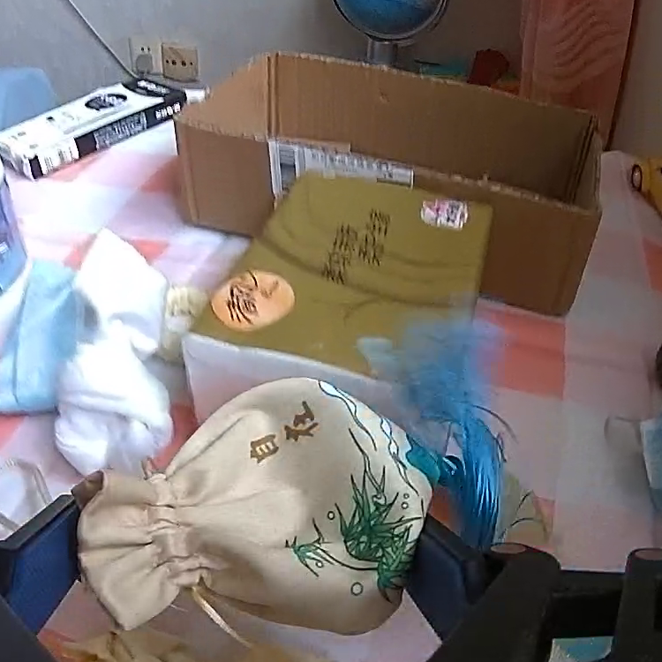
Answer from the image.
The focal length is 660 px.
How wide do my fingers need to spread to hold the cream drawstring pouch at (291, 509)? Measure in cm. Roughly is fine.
7

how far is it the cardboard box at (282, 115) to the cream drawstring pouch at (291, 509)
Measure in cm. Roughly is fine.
38

